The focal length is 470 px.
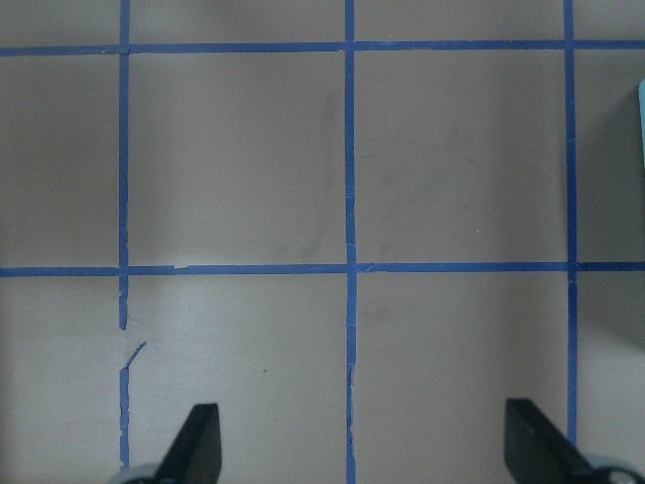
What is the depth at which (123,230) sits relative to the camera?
0.505 meters

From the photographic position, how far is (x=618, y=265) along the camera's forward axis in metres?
0.502

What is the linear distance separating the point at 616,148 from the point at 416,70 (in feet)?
0.761

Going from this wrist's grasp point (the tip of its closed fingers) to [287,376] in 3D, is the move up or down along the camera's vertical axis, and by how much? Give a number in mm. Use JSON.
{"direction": "down", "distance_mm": 89}

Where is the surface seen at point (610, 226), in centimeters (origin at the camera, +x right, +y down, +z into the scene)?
(30.4, -1.3, 50.2)

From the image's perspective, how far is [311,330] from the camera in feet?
1.655

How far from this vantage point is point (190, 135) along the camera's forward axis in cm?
50.5

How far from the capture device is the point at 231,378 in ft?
1.658

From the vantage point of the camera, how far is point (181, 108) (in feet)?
1.655

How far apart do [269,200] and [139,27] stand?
0.235 metres

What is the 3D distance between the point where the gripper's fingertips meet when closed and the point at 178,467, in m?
0.068

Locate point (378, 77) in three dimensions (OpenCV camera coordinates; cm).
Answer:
(5.4, -17.5, 50.3)

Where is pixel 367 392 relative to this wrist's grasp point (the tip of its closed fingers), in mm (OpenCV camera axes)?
(31, 106, 344)

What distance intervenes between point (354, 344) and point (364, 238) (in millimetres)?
115

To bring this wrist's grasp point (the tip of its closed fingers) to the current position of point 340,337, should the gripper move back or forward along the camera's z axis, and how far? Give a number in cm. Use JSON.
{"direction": "forward", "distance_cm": 34.5}

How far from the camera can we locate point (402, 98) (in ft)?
1.651

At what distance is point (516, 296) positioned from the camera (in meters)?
0.503

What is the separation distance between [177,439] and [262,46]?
0.464 meters

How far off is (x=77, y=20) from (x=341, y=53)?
290 mm

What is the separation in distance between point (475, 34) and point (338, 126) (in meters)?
0.178

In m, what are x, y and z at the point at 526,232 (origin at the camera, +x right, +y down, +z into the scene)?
(0.214, -0.007, 0.502)

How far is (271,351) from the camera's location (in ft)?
1.656
